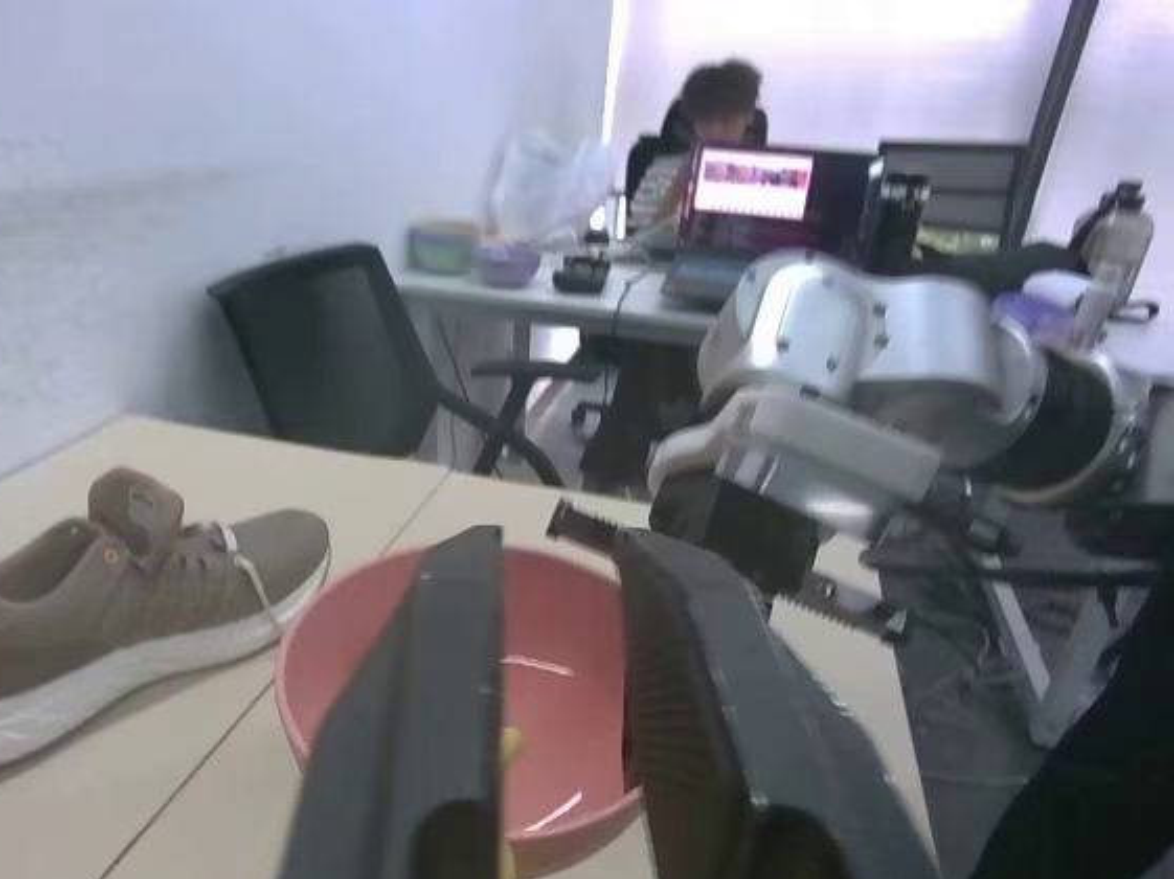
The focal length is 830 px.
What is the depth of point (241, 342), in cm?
95.8
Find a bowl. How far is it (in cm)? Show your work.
Location: (442, 245)
Edge pixels: (409, 246), (476, 246)
Apparent span = 476 - 409 = 67 px
Actual span ≈ 11.9 cm
Depth = focal length * actual span / apparent span = 830 * 11.9 / 67 = 147.4 cm
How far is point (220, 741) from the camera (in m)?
0.46
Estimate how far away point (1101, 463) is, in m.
0.32
